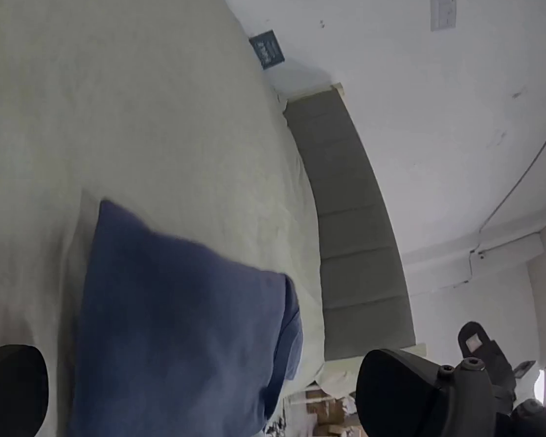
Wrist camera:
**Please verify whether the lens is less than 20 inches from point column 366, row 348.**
Nope

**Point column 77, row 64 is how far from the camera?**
Roughly 4.7 inches

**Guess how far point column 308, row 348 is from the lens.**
Roughly 25.0 inches

